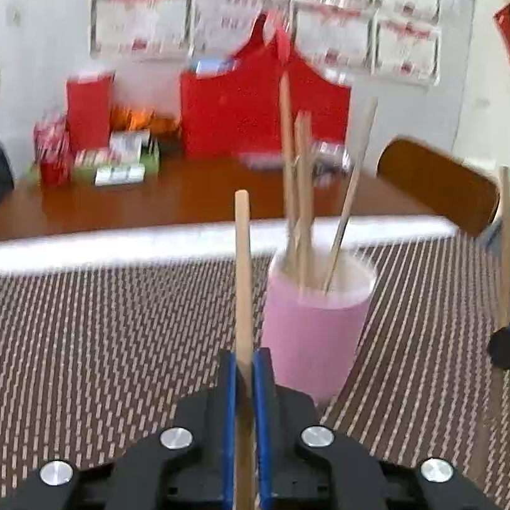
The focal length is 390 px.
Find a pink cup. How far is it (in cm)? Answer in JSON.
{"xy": [312, 331], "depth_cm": 26.6}
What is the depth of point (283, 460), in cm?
7.2
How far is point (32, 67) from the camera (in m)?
0.821
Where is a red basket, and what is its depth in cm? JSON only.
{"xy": [228, 110], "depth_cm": 83.8}
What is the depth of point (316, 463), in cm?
7.1
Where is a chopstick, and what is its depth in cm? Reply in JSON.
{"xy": [242, 215], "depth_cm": 17.3}
